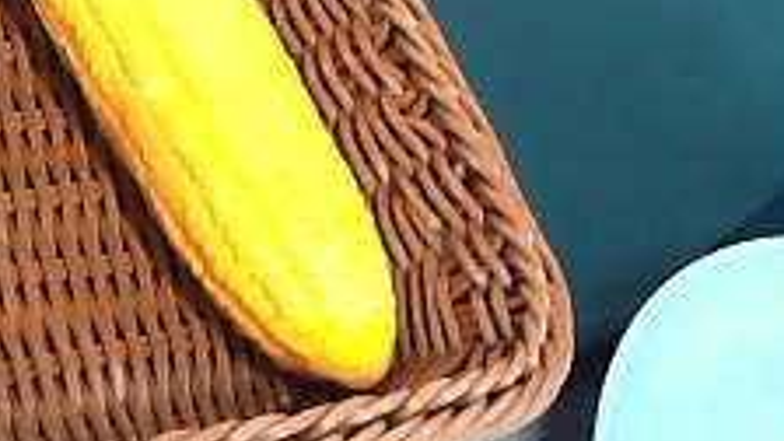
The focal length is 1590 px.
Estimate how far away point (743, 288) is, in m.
0.44
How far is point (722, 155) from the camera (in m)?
0.50
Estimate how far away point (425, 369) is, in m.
0.35
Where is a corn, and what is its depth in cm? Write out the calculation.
Location: (169, 47)
Opposite edges: (140, 180), (305, 88)
Span in the image = √((305 − 140)² + (180 − 88)²) = 189 px
Real span ≈ 4.2 cm
Depth = focal length × real span / span in the image = 1590 × 4.2 / 189 = 35.3 cm
